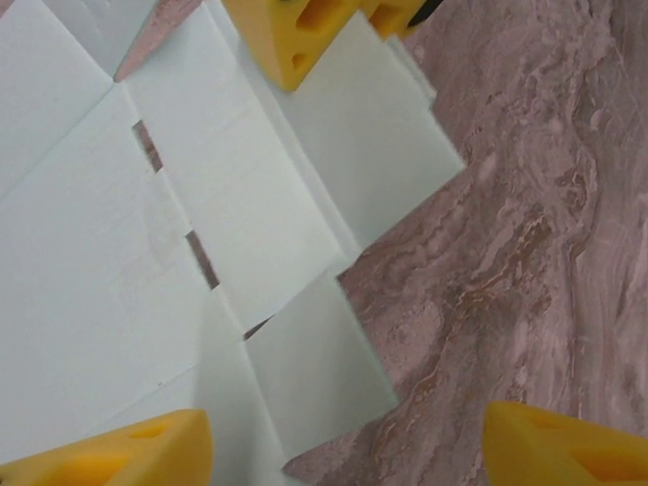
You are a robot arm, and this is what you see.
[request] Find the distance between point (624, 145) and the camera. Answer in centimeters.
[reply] 48.7 cm
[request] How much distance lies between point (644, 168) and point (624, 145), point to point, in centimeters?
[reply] 4.2 cm
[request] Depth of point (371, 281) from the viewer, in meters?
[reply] 0.326 m
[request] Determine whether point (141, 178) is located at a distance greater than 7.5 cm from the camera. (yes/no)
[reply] Yes
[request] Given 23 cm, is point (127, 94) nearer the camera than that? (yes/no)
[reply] Yes
